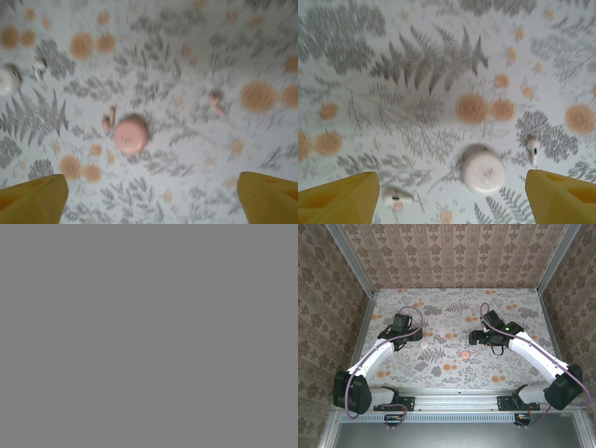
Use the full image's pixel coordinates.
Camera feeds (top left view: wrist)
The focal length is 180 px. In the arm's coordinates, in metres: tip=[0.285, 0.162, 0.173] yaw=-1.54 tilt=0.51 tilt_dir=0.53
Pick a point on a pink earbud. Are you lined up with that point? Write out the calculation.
Pink earbud: at (108, 120)
Spot straight below the gripper: (181, 138)
Offset right in the image ≈ -0.107 m
Offset up in the image ≈ 0.024 m
Image right, in the arm's axes = (cos(yaw), sin(yaw)) = (cos(-1.54), sin(-1.54)) = (0.031, -1.000)
Image up, in the arm's axes = (-sin(yaw), cos(yaw)) = (1.000, 0.031)
Move = offset right · image right + offset up · image up = -0.107 · (0.031, -1.000) + 0.024 · (1.000, 0.031) = (0.021, 0.108) m
New position = tip + move = (0.285, 0.162) + (0.021, 0.108) = (0.306, 0.270) m
Length of the move = √(0.021² + 0.108²) = 0.110 m
Lined up (within 0.02 m)? 0.110 ≥ 0.02, so no
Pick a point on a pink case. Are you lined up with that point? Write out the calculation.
Pink case: at (131, 135)
Spot straight below the gripper: (181, 138)
Offset right in the image ≈ -0.067 m
Offset up in the image ≈ 0.005 m
Image right, in the arm's axes = (cos(yaw), sin(yaw)) = (cos(-1.54), sin(-1.54)) = (0.031, -1.000)
Image up, in the arm's axes = (-sin(yaw), cos(yaw)) = (1.000, 0.031)
Move = offset right · image right + offset up · image up = -0.067 · (0.031, -1.000) + 0.005 · (1.000, 0.031) = (0.003, 0.067) m
New position = tip + move = (0.285, 0.162) + (0.003, 0.067) = (0.288, 0.229) m
Length of the move = √(0.003² + 0.067²) = 0.067 m
Lined up (within 0.02 m)? 0.067 ≥ 0.02, so no
